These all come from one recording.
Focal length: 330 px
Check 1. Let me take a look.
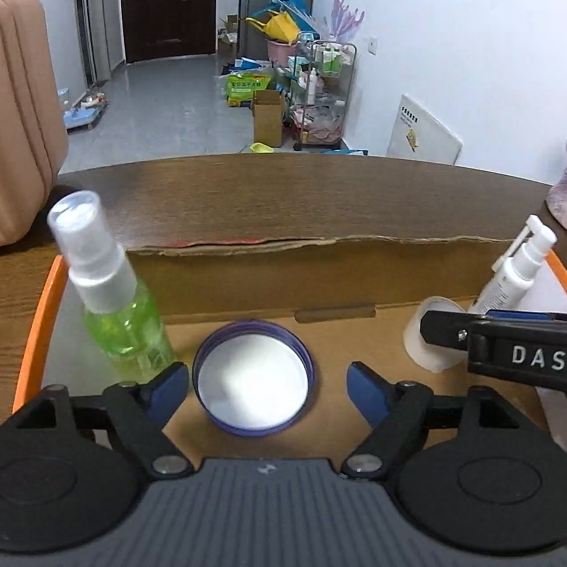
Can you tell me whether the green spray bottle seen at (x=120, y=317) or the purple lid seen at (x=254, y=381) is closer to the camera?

The nearer one is the green spray bottle.

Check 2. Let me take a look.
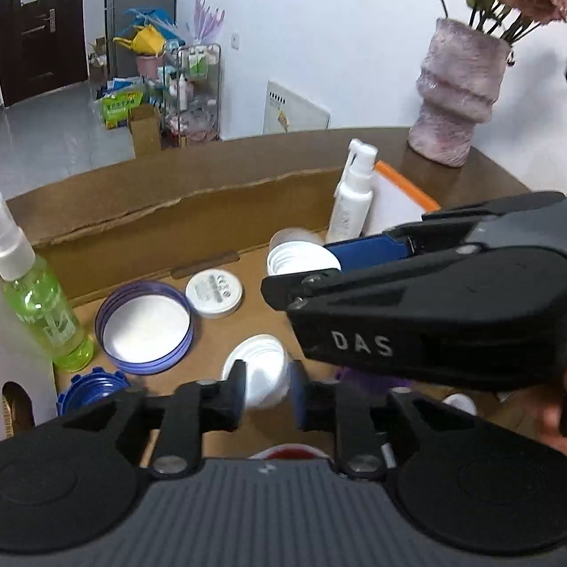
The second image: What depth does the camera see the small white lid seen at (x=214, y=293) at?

Close to 233 mm.

